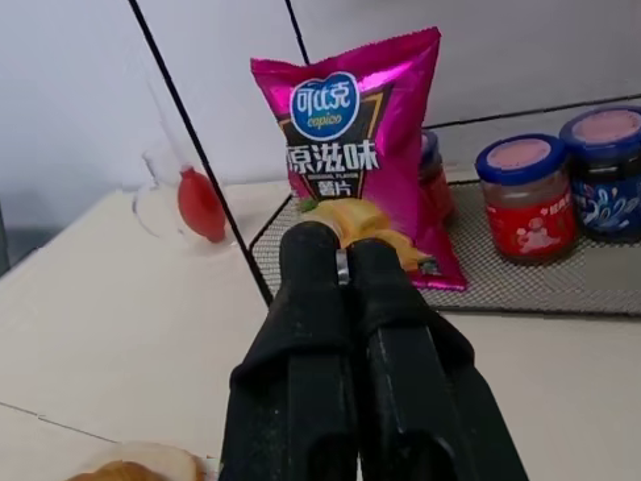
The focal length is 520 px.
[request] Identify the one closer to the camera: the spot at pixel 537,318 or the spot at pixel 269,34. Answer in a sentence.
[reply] It looks like the spot at pixel 537,318 is nearer.
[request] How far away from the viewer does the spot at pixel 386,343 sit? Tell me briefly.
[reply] 2.7 in from the camera.
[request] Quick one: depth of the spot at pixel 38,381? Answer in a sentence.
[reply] The camera is 17.9 in from the spot at pixel 38,381.
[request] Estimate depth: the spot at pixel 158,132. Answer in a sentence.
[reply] The camera is 28.4 in from the spot at pixel 158,132.
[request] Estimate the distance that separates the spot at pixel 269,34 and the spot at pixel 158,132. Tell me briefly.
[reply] 10.2 in
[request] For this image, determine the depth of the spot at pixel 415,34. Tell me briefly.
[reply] About 12.8 in from the camera.
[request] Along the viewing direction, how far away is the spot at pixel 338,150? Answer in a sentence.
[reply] It's roughly 13.7 in from the lens.
